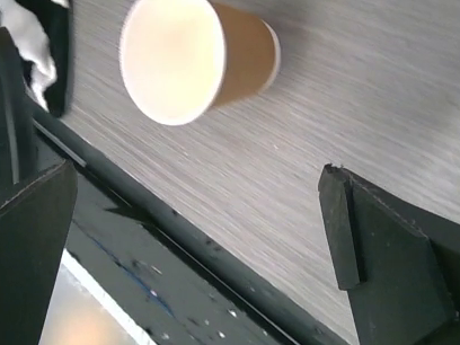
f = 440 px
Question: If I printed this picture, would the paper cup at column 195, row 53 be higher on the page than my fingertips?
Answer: yes

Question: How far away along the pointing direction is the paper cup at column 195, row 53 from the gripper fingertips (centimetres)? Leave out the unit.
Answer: 11.9

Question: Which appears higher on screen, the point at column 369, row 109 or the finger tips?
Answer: the point at column 369, row 109

